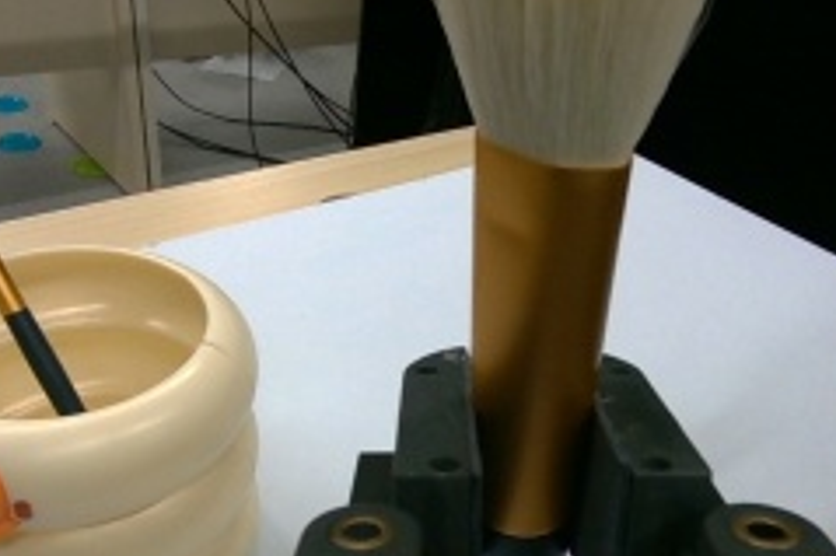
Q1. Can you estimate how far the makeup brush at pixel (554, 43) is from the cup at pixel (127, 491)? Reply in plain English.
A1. A string stretched from the cup at pixel (127, 491) to the makeup brush at pixel (554, 43) would measure 0.212 m.

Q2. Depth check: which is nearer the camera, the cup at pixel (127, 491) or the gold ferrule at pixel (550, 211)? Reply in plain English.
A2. For the cup at pixel (127, 491) versus the gold ferrule at pixel (550, 211), closer to the camera is the gold ferrule.

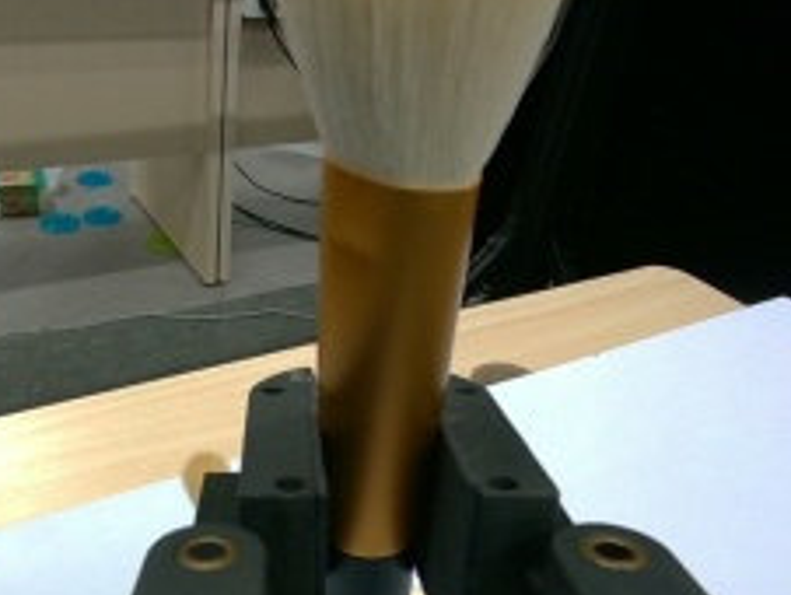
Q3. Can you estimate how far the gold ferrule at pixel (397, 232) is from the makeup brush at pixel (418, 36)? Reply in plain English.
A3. A string stretched from the makeup brush at pixel (418, 36) to the gold ferrule at pixel (397, 232) would measure 0.019 m.

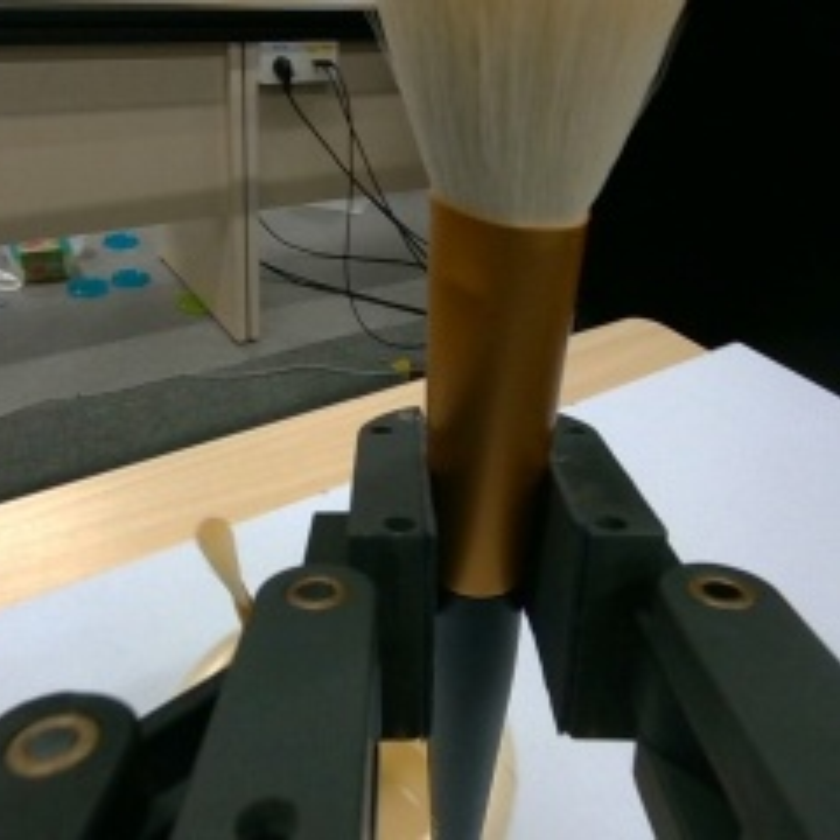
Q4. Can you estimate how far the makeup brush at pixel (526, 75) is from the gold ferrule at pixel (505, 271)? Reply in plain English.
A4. A string stretched from the gold ferrule at pixel (505, 271) to the makeup brush at pixel (526, 75) would measure 0.019 m.

